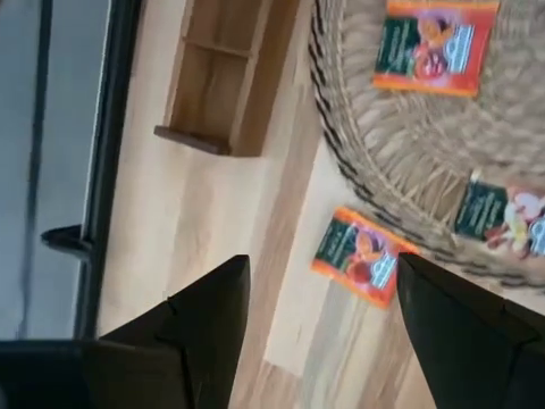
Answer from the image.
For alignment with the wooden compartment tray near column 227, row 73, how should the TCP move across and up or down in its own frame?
Left by 7.1 centimetres and up by 5.6 centimetres.
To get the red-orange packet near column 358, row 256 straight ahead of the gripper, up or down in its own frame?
Down.
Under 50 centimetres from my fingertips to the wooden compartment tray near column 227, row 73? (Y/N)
Y.
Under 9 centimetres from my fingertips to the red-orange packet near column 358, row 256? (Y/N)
N.
